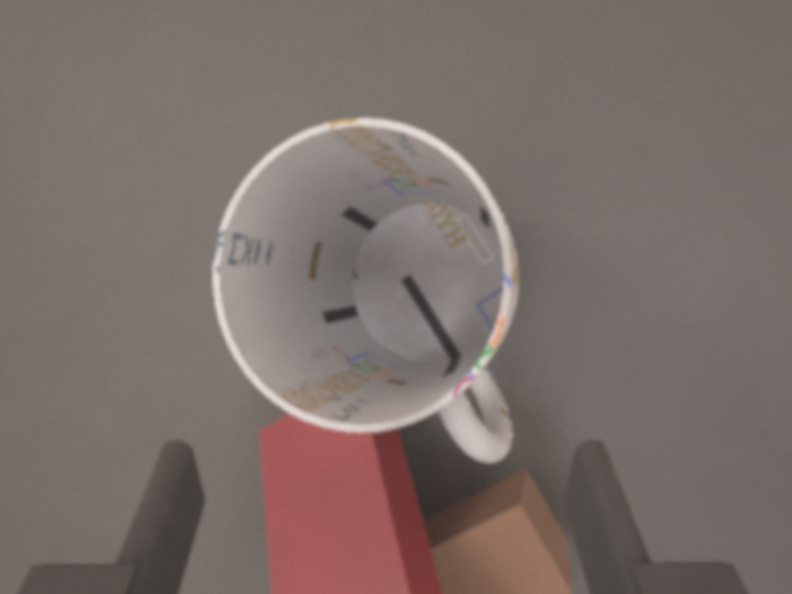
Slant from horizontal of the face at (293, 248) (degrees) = 88
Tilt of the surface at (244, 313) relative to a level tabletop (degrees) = 90
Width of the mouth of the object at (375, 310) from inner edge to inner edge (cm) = 9
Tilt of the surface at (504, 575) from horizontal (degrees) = 0
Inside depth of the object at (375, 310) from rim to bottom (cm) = 11
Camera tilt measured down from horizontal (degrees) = 76
